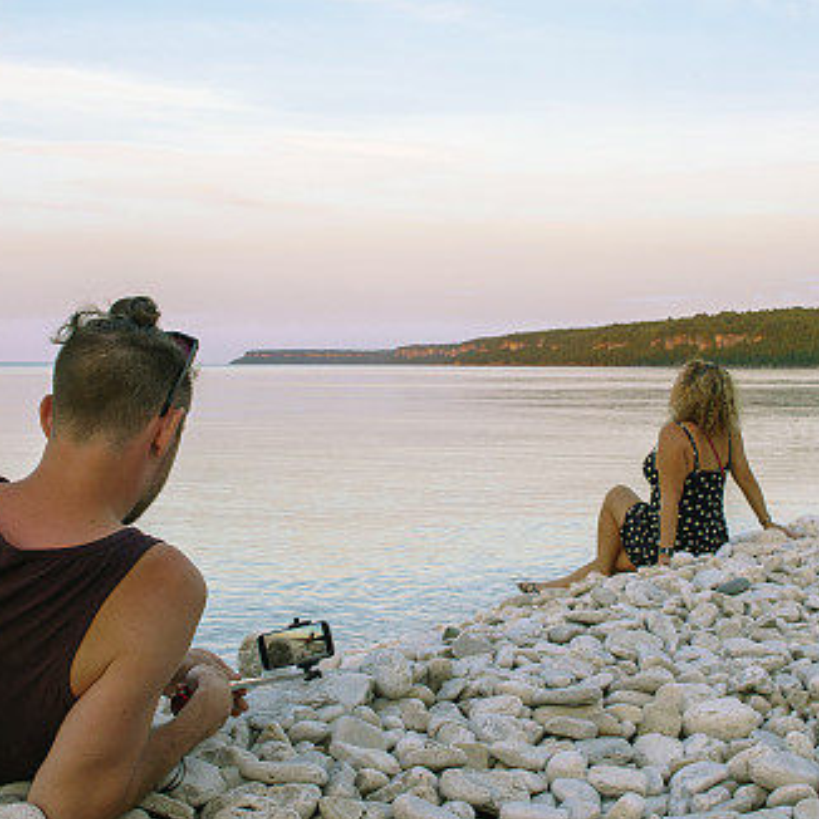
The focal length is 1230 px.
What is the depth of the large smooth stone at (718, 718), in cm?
441.0
